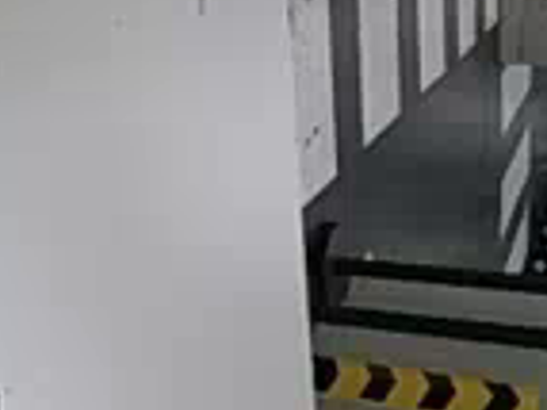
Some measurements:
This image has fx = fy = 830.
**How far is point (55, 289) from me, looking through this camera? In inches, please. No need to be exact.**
17in

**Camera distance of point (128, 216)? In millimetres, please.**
473mm

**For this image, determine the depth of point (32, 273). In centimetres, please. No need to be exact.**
40cm

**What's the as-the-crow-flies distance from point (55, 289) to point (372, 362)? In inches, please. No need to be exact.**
94in

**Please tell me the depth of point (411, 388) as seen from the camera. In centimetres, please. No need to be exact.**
257cm

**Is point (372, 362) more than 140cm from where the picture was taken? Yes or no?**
yes

